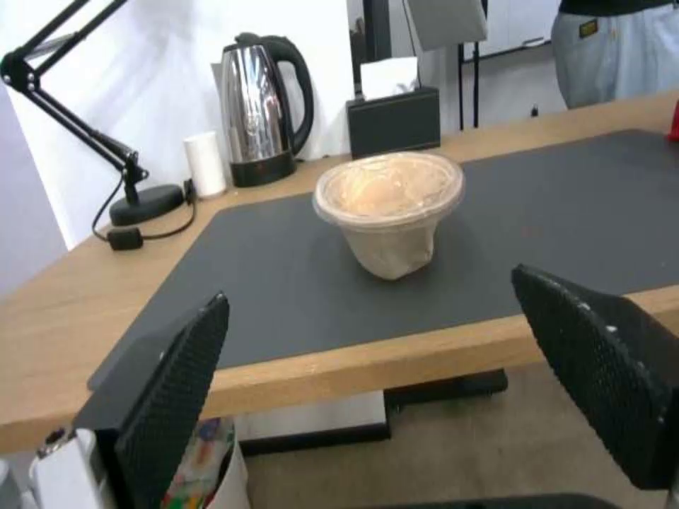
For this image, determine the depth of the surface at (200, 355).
From the viewpoint of this photo, the surface at (200, 355) is 10.0 cm away.

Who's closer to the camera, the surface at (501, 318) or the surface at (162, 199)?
Out of the surface at (501, 318) and the surface at (162, 199), closest to the camera is the surface at (501, 318).

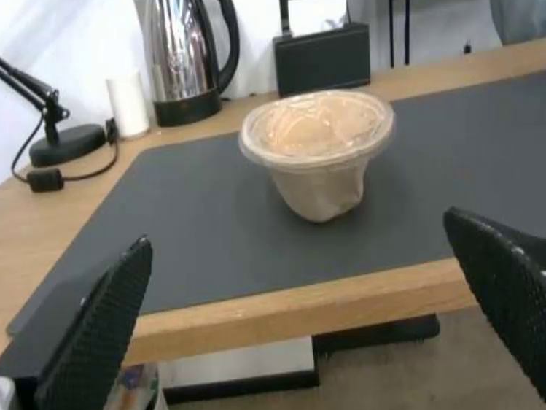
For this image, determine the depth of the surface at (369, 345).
From the viewpoint of this photo, the surface at (369, 345) is 138.3 cm away.

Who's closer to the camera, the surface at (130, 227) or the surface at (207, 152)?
Out of the surface at (130, 227) and the surface at (207, 152), closest to the camera is the surface at (130, 227).

